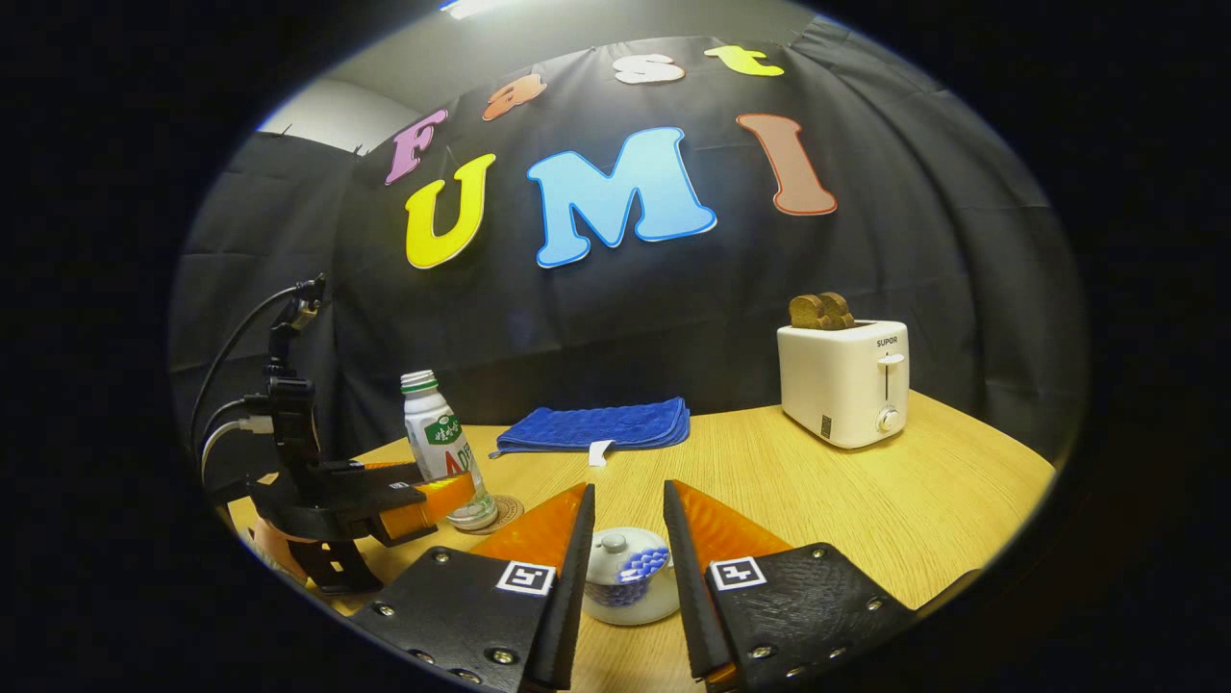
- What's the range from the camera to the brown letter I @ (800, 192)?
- 18.0 inches
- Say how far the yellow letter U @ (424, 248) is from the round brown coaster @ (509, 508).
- 27.0 inches
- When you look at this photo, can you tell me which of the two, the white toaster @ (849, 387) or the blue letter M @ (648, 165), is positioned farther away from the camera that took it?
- The blue letter M
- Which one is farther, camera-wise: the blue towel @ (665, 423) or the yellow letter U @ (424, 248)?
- The yellow letter U
